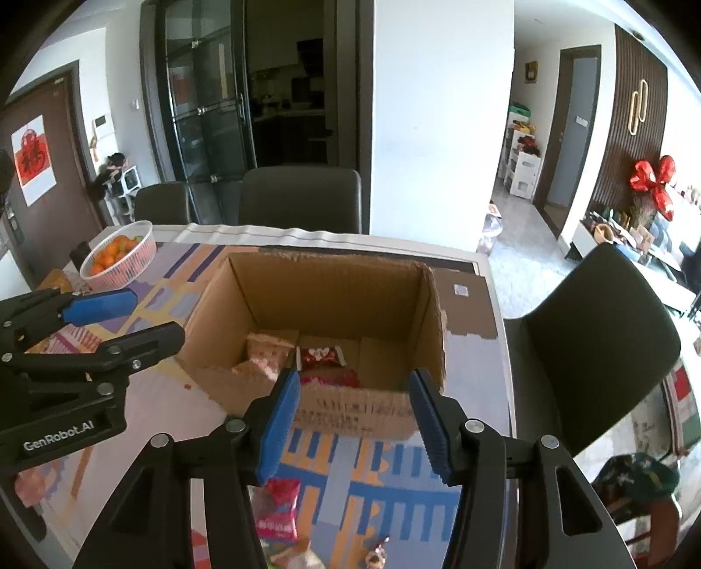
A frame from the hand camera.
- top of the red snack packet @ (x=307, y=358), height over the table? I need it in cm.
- ~3 cm
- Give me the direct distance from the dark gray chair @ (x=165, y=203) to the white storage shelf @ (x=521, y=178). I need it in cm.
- ~348 cm
